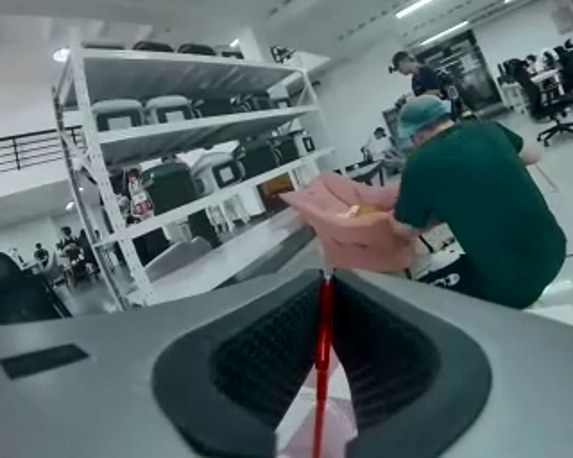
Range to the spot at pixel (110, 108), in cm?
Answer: 123.9 cm
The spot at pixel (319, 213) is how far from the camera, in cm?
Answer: 163.0 cm
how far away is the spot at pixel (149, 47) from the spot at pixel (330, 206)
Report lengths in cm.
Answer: 164.4 cm
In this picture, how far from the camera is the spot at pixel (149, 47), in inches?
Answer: 55.3 in
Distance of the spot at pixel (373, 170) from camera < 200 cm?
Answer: no
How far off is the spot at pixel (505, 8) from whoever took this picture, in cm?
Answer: 289.6 cm
